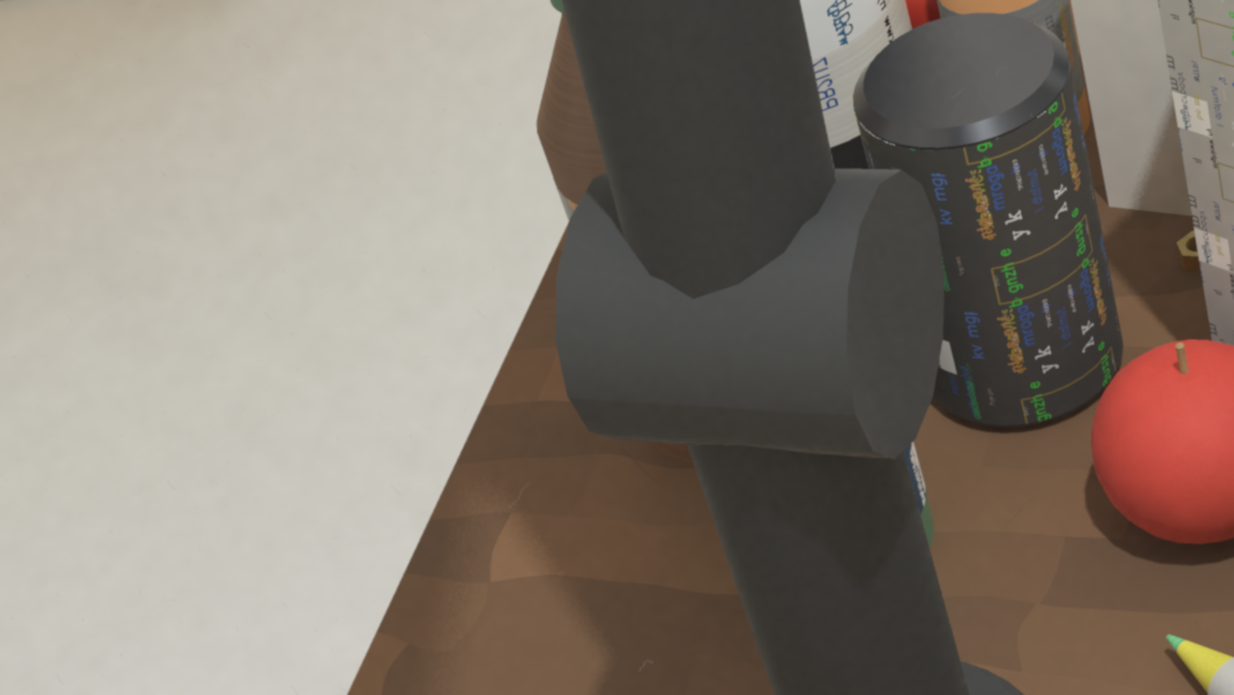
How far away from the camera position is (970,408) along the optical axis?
0.81m

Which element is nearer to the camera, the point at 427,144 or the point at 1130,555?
the point at 1130,555

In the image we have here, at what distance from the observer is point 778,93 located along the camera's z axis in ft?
1.72

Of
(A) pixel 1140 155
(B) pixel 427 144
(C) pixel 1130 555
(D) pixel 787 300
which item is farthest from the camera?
(B) pixel 427 144

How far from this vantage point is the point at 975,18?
77.5 cm

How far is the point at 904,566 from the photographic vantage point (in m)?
0.61

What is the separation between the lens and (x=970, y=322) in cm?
78.2

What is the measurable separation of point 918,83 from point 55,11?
1.96 meters

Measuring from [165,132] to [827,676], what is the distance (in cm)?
180.7

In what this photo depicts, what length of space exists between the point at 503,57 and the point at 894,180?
1.75 m

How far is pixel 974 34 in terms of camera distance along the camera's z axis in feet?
2.52

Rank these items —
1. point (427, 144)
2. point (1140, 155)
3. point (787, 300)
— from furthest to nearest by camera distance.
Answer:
1. point (427, 144)
2. point (1140, 155)
3. point (787, 300)

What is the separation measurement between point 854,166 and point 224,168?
1.44 metres

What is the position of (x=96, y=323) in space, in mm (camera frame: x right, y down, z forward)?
(-442, -21, 2137)

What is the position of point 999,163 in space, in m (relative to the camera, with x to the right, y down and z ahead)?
(0.113, -0.054, 0.740)

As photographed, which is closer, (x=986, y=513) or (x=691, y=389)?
(x=691, y=389)

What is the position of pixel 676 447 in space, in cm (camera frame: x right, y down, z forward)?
(2.0, 3.3, 83.9)

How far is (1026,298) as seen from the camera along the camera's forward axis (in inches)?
30.43

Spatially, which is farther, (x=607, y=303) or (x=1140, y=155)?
(x=1140, y=155)

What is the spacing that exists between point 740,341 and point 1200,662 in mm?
230

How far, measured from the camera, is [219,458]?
6.408ft

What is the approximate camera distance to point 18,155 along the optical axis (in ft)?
7.81

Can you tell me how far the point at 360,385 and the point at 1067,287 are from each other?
1.25 meters
